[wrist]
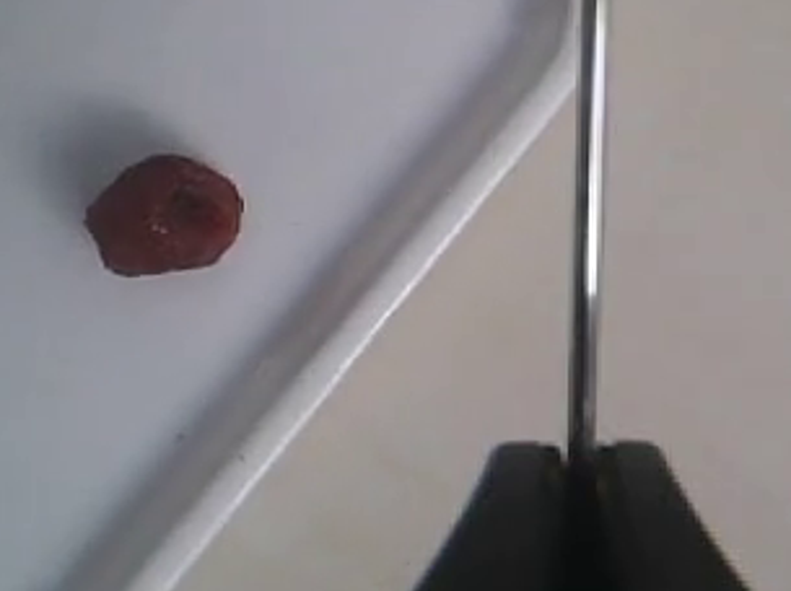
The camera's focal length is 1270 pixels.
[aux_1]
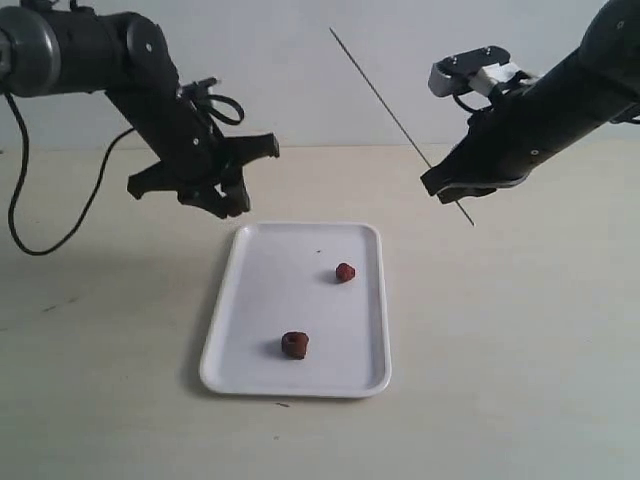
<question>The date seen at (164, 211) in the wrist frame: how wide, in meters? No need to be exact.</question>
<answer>0.03 m.</answer>
